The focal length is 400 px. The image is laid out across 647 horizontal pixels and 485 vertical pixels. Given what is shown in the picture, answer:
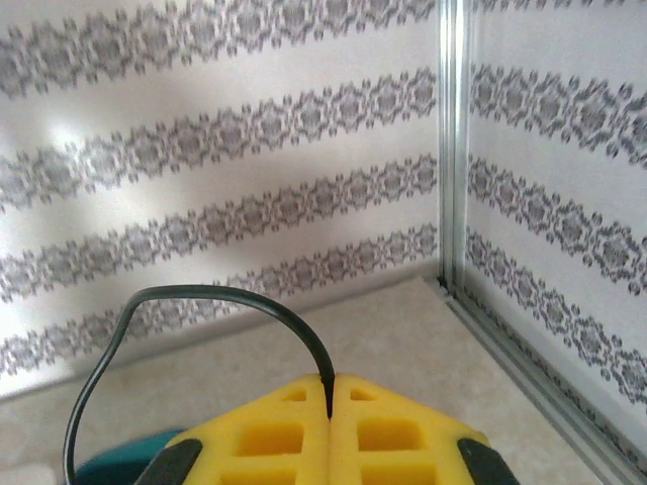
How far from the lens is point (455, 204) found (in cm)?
69.5

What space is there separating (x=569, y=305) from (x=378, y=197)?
324mm

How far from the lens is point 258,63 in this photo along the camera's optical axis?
0.54 m

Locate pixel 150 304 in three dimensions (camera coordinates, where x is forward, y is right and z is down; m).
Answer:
(0.660, -0.289, 0.096)

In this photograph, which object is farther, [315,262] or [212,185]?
[315,262]

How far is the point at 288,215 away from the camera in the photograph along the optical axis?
2.146ft

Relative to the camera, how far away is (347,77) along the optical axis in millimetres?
574

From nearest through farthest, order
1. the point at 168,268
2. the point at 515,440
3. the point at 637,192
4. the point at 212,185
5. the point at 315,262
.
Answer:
1. the point at 637,192
2. the point at 515,440
3. the point at 212,185
4. the point at 168,268
5. the point at 315,262

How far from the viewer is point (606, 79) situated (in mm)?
376

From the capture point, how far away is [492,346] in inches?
24.34

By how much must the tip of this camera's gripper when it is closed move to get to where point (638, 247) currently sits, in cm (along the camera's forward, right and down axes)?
(29.7, 31.2, -3.5)

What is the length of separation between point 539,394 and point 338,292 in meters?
0.36

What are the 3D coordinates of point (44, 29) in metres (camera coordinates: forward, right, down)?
(0.462, -0.327, -0.255)

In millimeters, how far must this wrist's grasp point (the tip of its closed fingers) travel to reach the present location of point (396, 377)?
518

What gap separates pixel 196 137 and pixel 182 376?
37.6cm

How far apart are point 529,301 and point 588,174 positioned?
22.8 cm

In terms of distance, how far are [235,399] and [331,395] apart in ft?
1.83

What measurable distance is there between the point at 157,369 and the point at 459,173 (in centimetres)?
60.3

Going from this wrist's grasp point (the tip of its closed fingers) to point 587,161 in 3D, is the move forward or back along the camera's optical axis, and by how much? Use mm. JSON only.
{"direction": "forward", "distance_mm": 328}

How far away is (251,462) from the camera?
5.8 centimetres

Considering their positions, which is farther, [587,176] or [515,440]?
[515,440]

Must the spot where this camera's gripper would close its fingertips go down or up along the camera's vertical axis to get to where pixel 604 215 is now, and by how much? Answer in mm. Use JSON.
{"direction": "up", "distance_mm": 69}

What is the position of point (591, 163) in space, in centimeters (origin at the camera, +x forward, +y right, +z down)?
(41.6, 28.4, -8.9)

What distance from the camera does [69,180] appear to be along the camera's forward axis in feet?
1.78

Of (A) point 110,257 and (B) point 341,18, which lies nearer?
(B) point 341,18

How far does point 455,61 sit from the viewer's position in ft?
1.89

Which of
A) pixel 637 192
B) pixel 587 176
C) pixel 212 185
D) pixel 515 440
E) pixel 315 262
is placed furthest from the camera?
pixel 315 262
